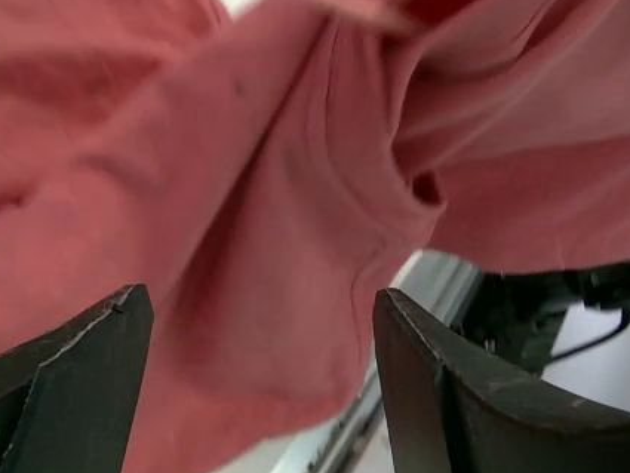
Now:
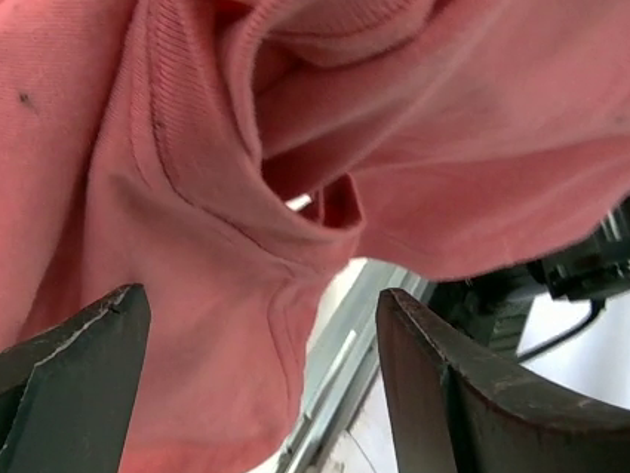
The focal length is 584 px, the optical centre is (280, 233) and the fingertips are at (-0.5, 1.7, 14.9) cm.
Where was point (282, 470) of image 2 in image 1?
[333, 440]
